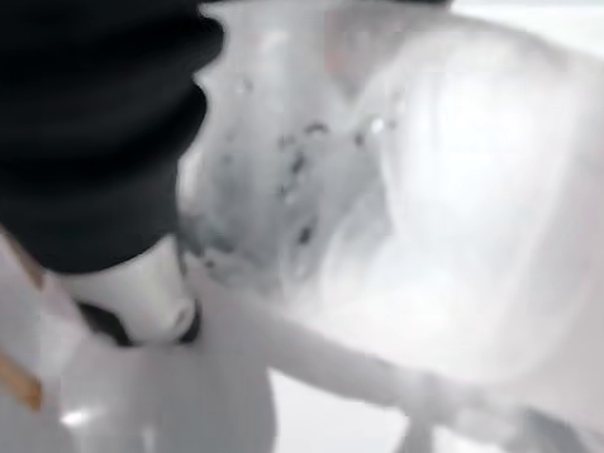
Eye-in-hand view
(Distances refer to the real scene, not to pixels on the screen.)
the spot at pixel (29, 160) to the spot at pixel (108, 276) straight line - 1.3 inches
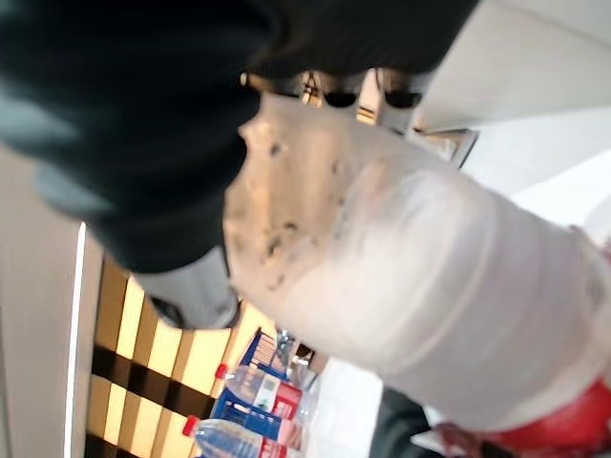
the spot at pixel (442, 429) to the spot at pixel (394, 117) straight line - 5.4 inches
